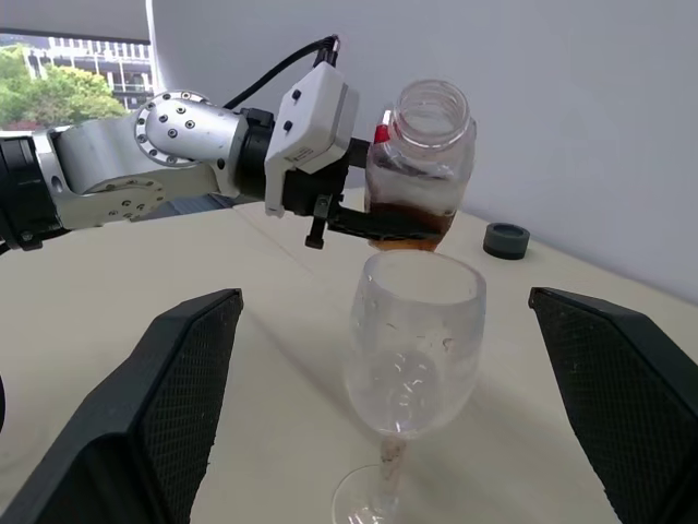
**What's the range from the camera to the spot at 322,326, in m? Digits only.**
0.452

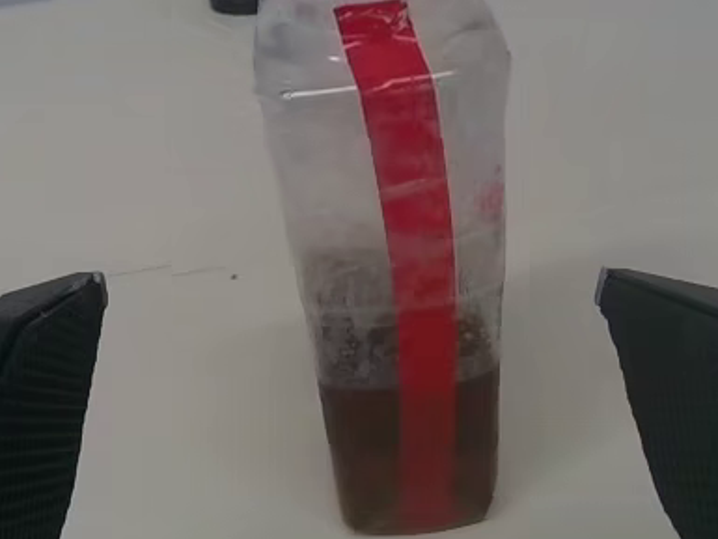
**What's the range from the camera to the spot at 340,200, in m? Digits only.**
0.139

